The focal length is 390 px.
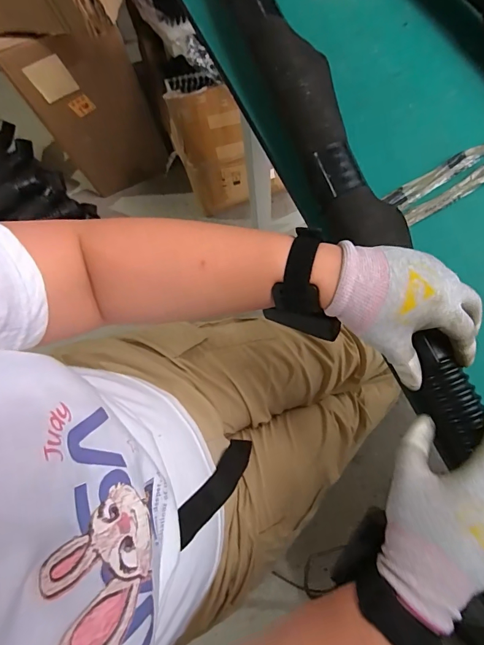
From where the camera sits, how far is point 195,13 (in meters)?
0.461

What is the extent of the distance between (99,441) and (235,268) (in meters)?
0.166

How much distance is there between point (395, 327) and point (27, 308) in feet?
0.886

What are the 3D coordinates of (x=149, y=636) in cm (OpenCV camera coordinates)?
(-6.3, 21.8, 27.1)

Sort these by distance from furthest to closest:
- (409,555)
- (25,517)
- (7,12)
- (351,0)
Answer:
1. (7,12)
2. (351,0)
3. (409,555)
4. (25,517)

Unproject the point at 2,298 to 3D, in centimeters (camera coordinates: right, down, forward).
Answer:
(-15.9, -1.6, 27.3)

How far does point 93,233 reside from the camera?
1.063ft

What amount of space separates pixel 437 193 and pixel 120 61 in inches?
30.47

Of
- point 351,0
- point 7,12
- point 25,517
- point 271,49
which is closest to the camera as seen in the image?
point 25,517

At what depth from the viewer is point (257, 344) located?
62.2 centimetres

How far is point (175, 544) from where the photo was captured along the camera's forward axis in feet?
1.211

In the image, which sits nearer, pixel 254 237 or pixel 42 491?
pixel 42 491

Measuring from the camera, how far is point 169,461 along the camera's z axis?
16.06 inches

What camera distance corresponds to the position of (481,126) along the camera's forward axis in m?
0.410

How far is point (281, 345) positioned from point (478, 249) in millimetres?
331

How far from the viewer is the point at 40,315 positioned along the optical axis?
0.298 meters

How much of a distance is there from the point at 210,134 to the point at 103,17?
27.0 cm

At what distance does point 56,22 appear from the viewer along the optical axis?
741 mm

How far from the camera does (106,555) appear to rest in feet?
0.875

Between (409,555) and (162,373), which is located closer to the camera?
(409,555)

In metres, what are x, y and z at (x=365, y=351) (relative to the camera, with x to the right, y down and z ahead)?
(0.269, 0.064, 0.809)

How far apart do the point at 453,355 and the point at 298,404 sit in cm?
41.0

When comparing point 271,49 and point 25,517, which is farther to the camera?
point 271,49
